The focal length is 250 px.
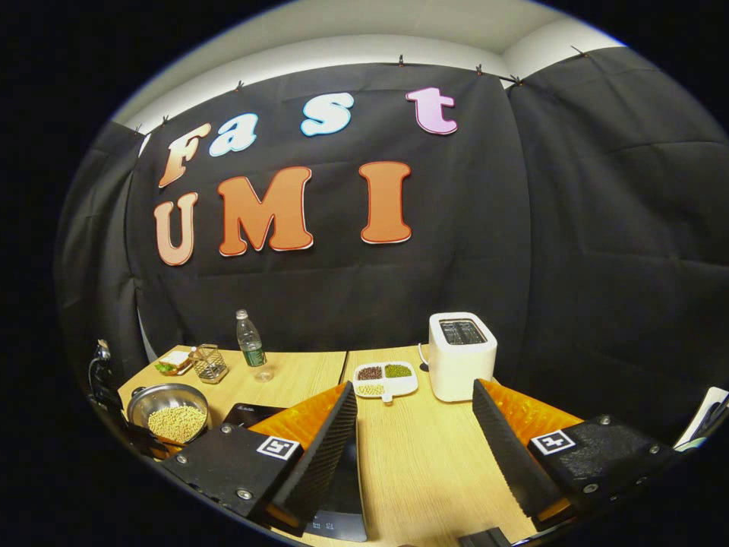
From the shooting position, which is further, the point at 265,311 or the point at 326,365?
the point at 265,311

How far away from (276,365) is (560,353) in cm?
97.0

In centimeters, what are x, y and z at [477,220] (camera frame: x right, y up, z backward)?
(38.8, 21.5, -77.3)

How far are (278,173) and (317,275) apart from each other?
1.433 feet

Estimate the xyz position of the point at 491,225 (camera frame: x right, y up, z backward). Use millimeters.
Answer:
(447, 201, -771)

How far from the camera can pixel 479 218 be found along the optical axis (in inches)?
30.37

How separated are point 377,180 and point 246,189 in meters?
0.476

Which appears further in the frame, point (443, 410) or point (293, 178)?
point (293, 178)

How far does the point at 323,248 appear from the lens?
31.68 inches

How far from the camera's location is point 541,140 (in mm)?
618

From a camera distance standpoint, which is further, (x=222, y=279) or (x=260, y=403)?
(x=222, y=279)

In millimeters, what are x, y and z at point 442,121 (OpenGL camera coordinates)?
(264, 675, -737)

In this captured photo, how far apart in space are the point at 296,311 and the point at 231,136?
0.851m

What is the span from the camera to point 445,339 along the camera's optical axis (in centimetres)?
42.8

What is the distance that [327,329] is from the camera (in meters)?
0.840

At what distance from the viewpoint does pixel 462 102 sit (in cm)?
72.2

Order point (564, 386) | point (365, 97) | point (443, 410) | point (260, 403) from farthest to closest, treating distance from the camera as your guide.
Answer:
point (365, 97) → point (564, 386) → point (260, 403) → point (443, 410)

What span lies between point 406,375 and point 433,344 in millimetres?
162

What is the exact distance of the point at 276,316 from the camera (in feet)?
2.744

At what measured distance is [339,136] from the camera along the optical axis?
75.1 cm

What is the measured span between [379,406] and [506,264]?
2.296ft

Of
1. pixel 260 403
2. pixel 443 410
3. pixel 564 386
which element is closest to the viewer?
pixel 443 410

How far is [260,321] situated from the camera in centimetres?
83.9
